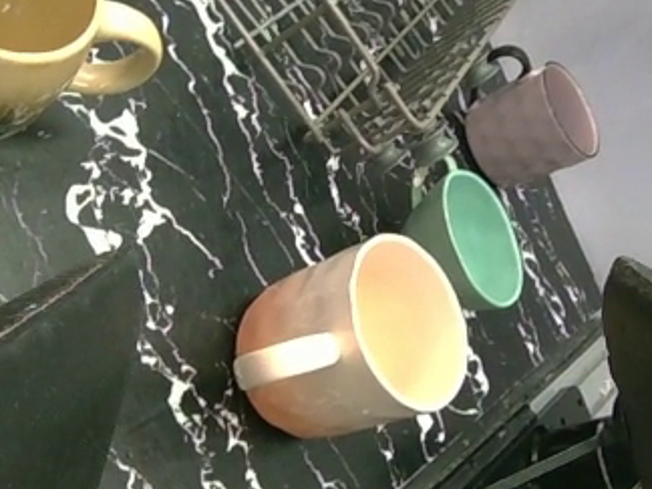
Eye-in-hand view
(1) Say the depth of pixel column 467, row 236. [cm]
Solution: 54.9 cm
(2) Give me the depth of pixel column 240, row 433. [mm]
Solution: 402 mm
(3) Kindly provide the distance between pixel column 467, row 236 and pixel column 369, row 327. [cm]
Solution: 14.7 cm
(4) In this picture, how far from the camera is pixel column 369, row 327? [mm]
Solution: 434 mm
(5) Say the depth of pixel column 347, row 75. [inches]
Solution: 22.6 in
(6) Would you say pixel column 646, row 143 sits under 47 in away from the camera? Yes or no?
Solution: yes
